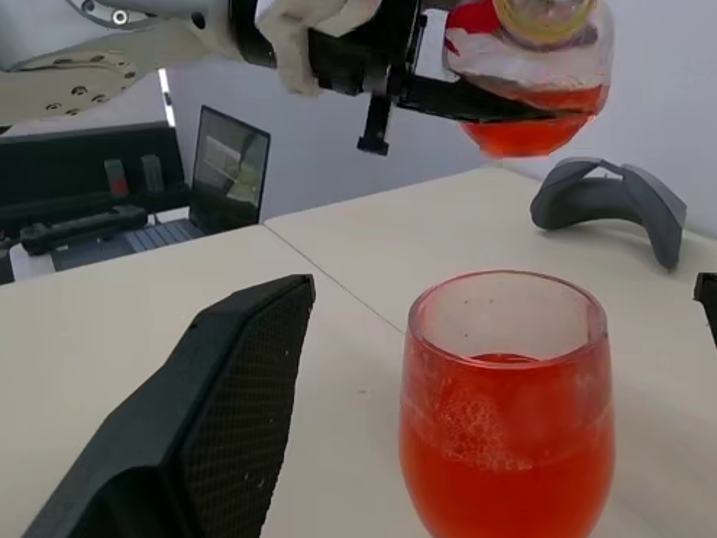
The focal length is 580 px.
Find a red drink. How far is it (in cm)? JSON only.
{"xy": [507, 477], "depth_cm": 18.0}
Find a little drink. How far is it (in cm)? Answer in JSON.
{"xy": [522, 131], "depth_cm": 22.8}
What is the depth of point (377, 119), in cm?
24.0
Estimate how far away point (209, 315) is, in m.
0.077
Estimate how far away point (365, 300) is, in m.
0.517
